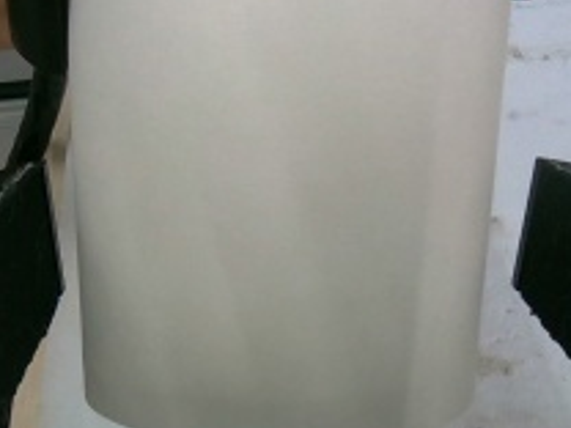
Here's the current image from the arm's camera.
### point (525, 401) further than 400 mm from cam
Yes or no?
No.

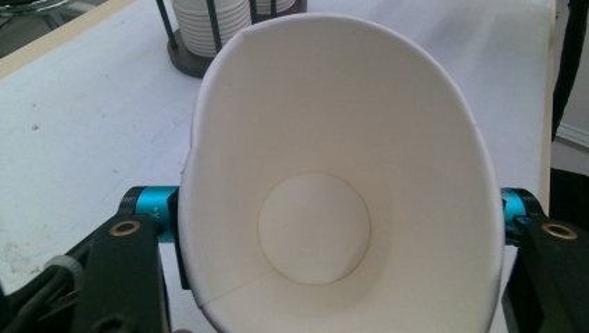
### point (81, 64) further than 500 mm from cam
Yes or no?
No.

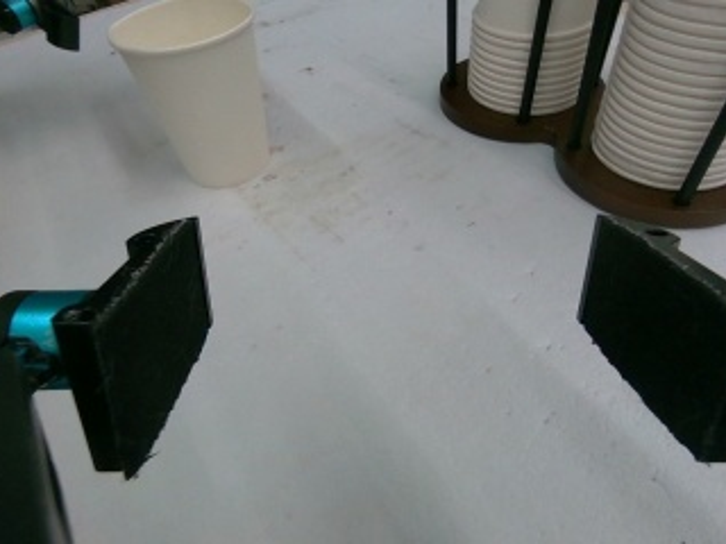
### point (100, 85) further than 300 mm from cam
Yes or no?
Yes.

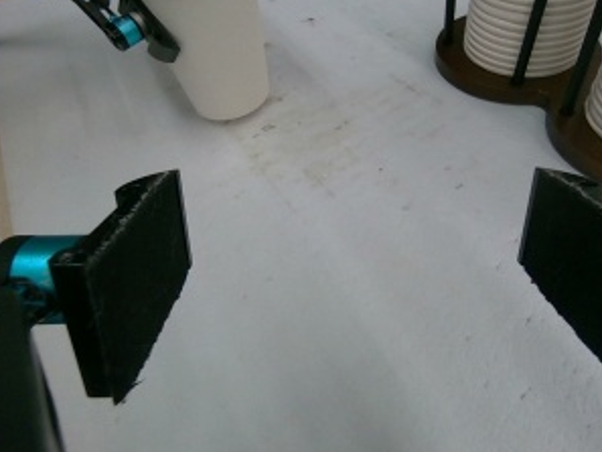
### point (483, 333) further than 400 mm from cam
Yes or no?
No.

